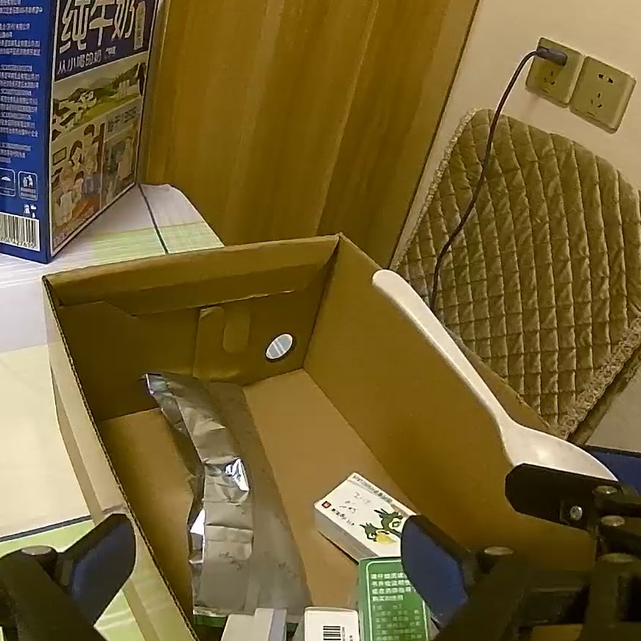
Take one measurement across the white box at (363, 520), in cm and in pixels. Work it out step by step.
Physical size: about 4.5 cm
Edge pixels: (343, 550), (383, 491)
Size in the image = sqrt((383 - 343)^2 + (550 - 491)^2) = 71 px
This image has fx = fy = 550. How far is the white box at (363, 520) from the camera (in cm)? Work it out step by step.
Distance = focal length * physical size / size in the image = 550 * 4.5 / 71 = 34.9 cm
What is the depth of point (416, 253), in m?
0.854
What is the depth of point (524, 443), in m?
0.206
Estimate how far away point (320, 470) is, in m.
0.396
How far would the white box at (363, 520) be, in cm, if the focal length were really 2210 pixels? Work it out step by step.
Distance = focal length * physical size / size in the image = 2210 * 4.5 / 71 = 140.1 cm
